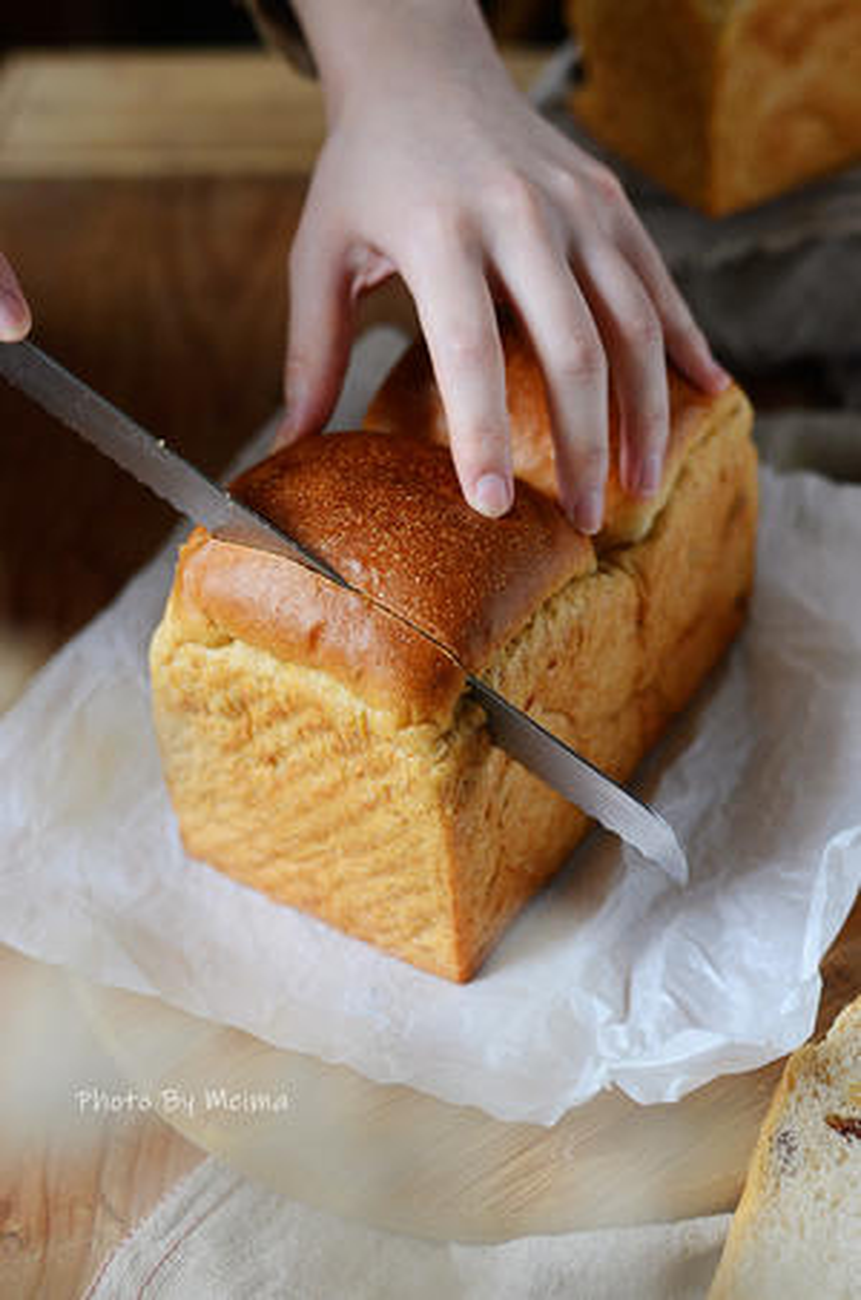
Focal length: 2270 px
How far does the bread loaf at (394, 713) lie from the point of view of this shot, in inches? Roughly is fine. It's 24 inches away.
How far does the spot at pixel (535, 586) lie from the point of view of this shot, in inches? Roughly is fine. It's 25 inches away.
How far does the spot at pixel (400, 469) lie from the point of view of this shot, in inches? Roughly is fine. It's 25 inches away.
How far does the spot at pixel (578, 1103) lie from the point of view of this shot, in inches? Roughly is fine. It's 24 inches away.
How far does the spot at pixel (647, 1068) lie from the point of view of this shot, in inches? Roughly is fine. It's 24 inches away.
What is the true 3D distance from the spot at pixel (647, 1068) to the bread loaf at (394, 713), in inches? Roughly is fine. I get 5 inches.
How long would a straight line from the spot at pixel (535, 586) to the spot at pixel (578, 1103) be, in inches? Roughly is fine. Straight line: 6 inches.
